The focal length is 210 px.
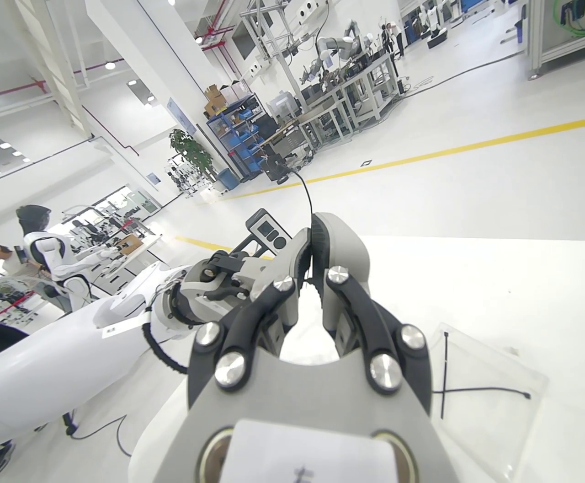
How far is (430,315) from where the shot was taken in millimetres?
307

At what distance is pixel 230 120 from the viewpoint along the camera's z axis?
4510 mm

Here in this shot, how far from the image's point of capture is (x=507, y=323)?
0.845 feet

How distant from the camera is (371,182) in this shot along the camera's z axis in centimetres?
214.0

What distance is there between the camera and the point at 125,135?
5.241 metres

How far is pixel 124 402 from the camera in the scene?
164.0cm

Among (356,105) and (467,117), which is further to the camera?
(356,105)

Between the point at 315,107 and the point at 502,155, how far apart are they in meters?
2.978

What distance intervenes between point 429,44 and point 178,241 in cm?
686.4

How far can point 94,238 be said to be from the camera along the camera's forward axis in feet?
12.503

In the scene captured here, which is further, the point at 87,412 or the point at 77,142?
the point at 77,142

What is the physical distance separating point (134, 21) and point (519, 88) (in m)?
5.914

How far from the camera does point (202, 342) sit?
0.066 m

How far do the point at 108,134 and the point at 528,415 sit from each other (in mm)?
7583

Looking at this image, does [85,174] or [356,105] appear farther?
[85,174]

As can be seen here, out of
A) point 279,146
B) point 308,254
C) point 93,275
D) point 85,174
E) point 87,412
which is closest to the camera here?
point 308,254

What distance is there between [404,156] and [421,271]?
215.8 centimetres

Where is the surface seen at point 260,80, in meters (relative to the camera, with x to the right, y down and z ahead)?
(-1.177, -3.427, 4.801)

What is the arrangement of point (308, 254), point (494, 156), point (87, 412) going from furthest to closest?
1. point (87, 412)
2. point (494, 156)
3. point (308, 254)

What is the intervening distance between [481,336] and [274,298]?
0.315m

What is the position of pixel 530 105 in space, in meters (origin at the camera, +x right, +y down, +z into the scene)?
(1.874, -1.022, 1.724)

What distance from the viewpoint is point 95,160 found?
16.345 ft

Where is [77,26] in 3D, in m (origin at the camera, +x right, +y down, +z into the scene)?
(-4.342, -3.729, 3.730)
